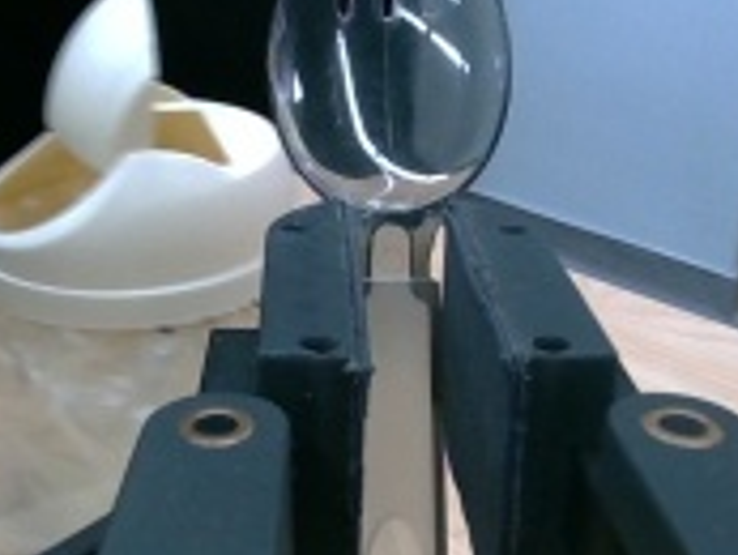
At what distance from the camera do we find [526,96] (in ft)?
5.96

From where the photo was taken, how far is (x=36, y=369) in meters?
0.33

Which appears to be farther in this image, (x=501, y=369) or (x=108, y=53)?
(x=108, y=53)

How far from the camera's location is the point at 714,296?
1.70m

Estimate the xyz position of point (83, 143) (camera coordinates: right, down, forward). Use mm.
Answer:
(-101, -48, 321)

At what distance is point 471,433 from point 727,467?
2.5 cm

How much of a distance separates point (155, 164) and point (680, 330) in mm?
346

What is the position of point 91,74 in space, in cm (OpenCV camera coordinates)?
(-9.6, -7.0, 31.3)

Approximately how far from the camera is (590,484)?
0.250 ft

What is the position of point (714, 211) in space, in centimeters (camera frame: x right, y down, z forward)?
(59.7, -11.7, 163.7)

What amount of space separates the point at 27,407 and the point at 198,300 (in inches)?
3.00

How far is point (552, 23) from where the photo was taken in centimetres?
171.3

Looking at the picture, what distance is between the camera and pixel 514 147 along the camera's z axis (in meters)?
1.89

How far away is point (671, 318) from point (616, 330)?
3.8cm

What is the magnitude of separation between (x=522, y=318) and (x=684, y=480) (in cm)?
2.0

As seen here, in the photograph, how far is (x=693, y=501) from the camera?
0.206 feet

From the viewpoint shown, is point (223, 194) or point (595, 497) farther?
point (223, 194)

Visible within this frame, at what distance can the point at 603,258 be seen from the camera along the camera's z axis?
1834 mm

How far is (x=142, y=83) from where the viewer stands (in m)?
0.31

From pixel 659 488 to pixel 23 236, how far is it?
11.51 inches
